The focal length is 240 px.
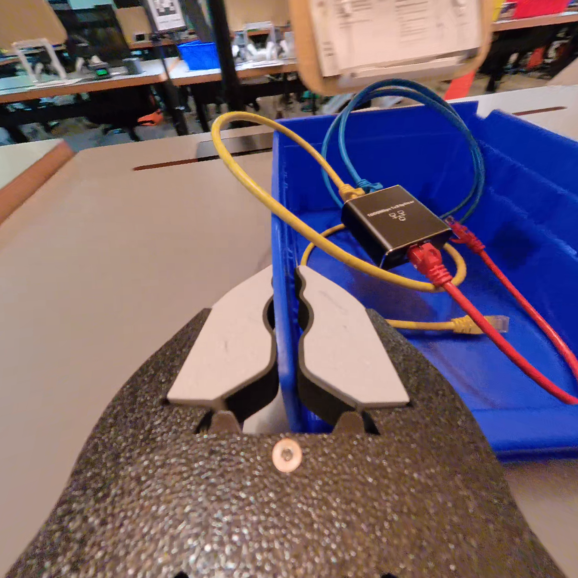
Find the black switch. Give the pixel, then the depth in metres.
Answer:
(395, 224), 0.162 metres

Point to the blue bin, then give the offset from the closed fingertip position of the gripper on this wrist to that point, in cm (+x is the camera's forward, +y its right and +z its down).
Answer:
(390, 150), offset (13.0, 11.5, -14.6)

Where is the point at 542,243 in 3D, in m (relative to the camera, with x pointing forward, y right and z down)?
(0.188, 0.196, -0.035)

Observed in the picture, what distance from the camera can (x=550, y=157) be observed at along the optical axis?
0.183 meters

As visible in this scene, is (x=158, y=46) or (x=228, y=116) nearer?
(x=228, y=116)

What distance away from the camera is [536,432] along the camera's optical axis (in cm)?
9.6

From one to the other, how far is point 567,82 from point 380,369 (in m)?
3.955

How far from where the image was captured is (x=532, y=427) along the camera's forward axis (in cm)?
9.7

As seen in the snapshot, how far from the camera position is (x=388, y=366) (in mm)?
72

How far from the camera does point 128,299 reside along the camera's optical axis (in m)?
0.240

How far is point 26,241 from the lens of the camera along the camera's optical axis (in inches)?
12.62

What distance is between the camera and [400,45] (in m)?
0.380

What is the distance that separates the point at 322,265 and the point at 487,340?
14.8 centimetres

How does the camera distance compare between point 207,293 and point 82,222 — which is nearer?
point 207,293

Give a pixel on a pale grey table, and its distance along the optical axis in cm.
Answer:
(124, 250), 29.5 cm

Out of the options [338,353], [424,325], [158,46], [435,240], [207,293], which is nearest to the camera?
[338,353]

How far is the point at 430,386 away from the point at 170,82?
5.684ft

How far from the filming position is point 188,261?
0.273 metres

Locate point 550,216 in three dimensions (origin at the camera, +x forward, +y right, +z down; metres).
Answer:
(0.183, 0.197, -0.055)

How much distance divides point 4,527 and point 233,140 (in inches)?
23.68
